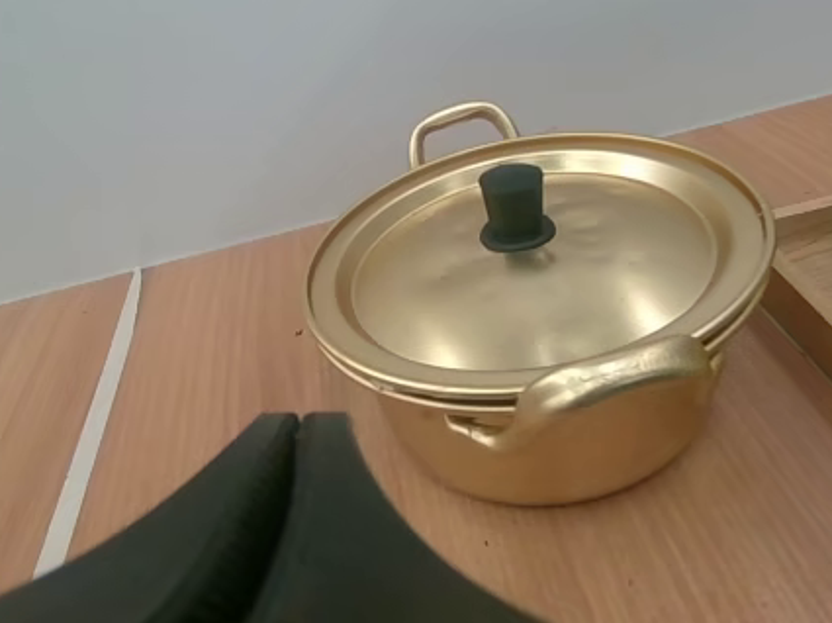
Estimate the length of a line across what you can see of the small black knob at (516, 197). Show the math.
True size: about 3.2 cm
Edge pixels: (515, 163), (518, 251)
Size in pixels = sqrt((518 - 515)^2 + (251 - 163)^2) = 88 px
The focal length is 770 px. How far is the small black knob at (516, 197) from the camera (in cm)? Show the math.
Distance = focal length * true size / size in pixels = 770 * 3.2 / 88 = 28.0 cm
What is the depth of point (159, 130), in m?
0.458
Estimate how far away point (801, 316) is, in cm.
30.4
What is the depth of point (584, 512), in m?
0.267
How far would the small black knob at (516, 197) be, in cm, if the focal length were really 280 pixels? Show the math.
Distance = focal length * true size / size in pixels = 280 * 3.2 / 88 = 10.2 cm
